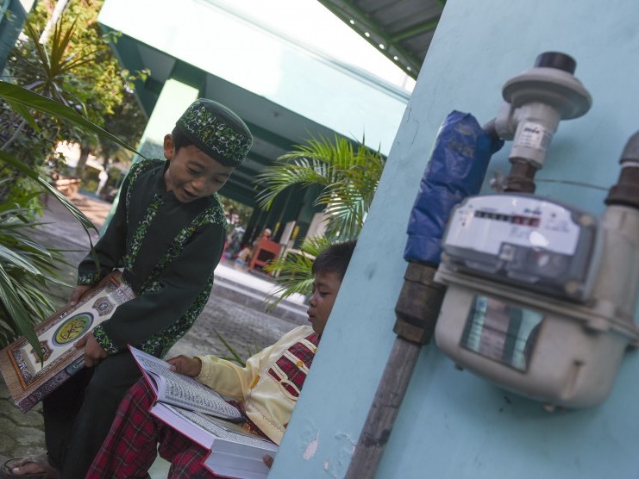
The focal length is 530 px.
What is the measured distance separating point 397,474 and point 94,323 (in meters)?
1.19

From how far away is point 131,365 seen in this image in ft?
5.48

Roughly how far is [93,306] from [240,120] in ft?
2.54

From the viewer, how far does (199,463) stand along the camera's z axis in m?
1.23

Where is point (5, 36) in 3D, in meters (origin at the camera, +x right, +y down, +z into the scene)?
(-2.10, -1.36, 3.61)

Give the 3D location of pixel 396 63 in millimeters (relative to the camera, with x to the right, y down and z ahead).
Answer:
(784, -1800, 5424)

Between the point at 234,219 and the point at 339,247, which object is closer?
the point at 339,247

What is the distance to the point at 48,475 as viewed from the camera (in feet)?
5.54

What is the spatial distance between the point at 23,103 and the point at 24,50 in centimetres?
445

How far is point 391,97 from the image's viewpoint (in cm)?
760

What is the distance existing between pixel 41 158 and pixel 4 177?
16.1 inches

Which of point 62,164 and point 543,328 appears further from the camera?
point 62,164

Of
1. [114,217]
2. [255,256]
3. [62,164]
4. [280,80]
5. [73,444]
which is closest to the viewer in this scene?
[73,444]

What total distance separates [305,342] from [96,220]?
13.9m

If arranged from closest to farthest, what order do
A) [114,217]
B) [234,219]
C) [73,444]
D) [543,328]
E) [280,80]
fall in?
1. [543,328]
2. [73,444]
3. [114,217]
4. [280,80]
5. [234,219]

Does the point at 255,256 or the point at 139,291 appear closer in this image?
the point at 139,291

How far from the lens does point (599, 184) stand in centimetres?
77

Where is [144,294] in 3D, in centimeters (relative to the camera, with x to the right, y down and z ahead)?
(-55, 17, 168)

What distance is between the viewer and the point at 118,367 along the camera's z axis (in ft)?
5.40

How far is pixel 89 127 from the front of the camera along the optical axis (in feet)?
3.64

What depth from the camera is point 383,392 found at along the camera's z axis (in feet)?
2.76

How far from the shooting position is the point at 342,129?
758cm

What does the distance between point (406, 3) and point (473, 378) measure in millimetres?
4113
